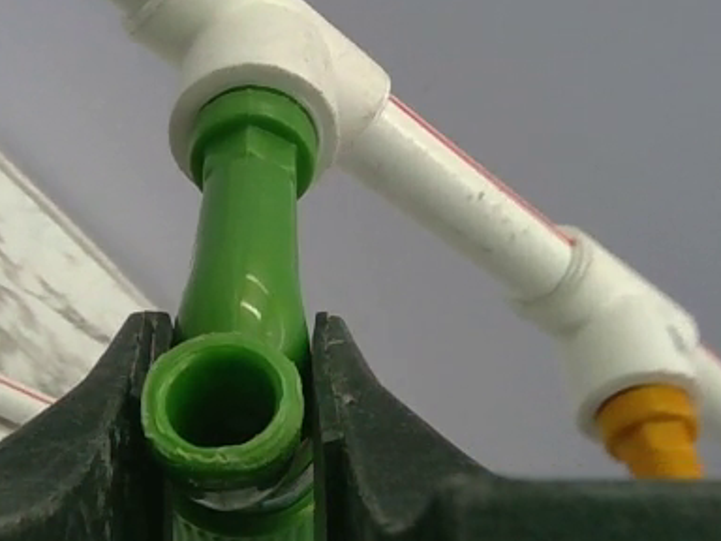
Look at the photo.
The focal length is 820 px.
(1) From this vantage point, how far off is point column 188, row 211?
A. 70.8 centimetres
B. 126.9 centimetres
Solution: A
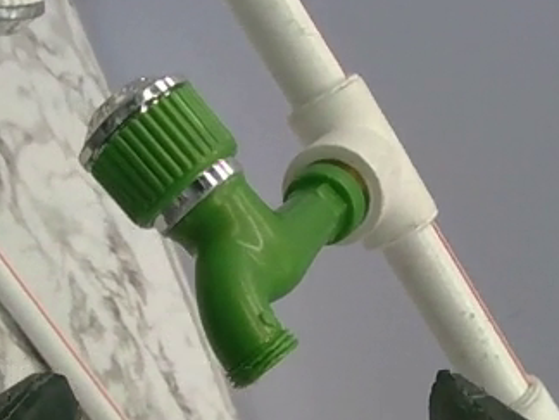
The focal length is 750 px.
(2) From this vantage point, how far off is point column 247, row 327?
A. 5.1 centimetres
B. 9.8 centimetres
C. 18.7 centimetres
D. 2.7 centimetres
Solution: C
